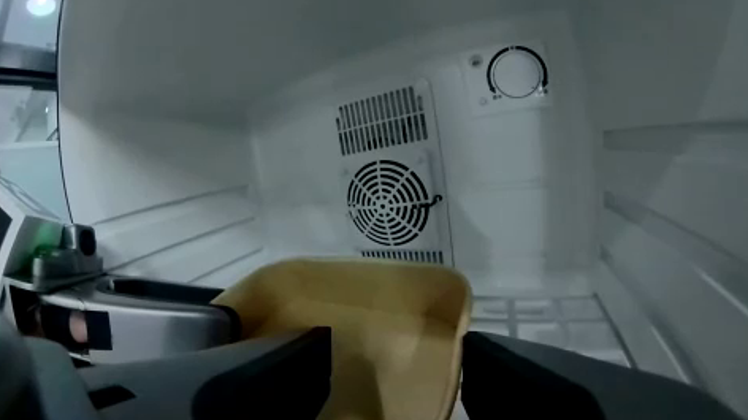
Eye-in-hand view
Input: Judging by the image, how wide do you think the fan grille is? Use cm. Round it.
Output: 8 centimeters.
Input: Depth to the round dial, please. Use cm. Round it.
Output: 15 centimeters.
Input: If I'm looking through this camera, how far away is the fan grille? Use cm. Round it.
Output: 21 centimeters.
